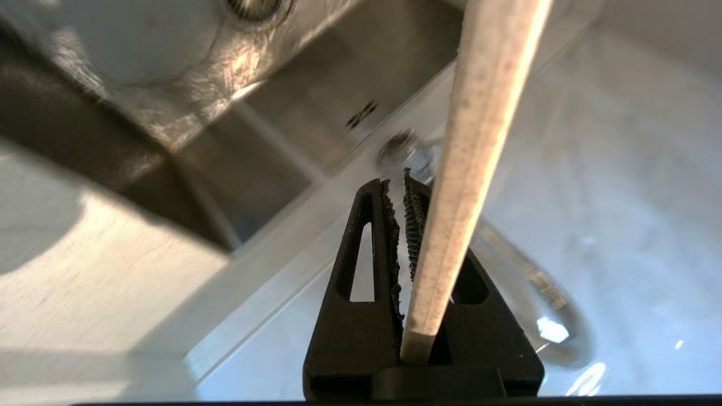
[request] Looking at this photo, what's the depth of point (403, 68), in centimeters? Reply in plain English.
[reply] Point (403, 68) has a depth from the camera of 52.3 cm.
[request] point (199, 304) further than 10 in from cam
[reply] yes
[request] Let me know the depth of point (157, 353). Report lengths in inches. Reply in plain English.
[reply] The camera sees point (157, 353) at a depth of 17.9 in.
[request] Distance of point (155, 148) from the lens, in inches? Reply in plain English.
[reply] The camera is separated from point (155, 148) by 19.4 in.
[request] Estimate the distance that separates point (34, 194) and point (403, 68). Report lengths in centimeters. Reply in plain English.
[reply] The estimated distance from point (403, 68) to point (34, 194) is 44.1 cm.
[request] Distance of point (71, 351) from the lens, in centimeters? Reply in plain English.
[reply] From where the picture was taken, point (71, 351) is about 35.3 cm away.
